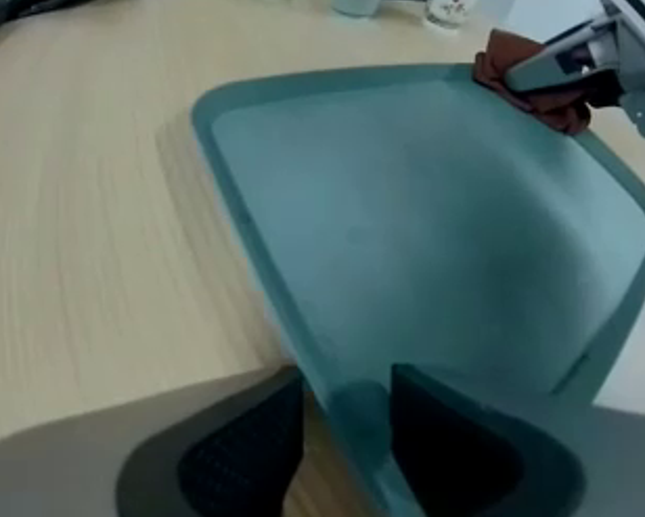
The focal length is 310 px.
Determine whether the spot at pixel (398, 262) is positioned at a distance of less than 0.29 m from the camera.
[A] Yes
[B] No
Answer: [A] Yes
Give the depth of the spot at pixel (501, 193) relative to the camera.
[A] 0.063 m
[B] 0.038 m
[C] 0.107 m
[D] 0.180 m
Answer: [D] 0.180 m
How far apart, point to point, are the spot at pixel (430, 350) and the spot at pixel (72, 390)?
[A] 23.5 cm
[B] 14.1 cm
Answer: [B] 14.1 cm
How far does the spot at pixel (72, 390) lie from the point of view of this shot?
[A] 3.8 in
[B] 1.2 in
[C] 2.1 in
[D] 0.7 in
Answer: [A] 3.8 in
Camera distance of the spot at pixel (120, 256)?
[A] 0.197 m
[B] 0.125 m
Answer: [B] 0.125 m
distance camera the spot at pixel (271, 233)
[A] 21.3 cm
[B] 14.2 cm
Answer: [B] 14.2 cm
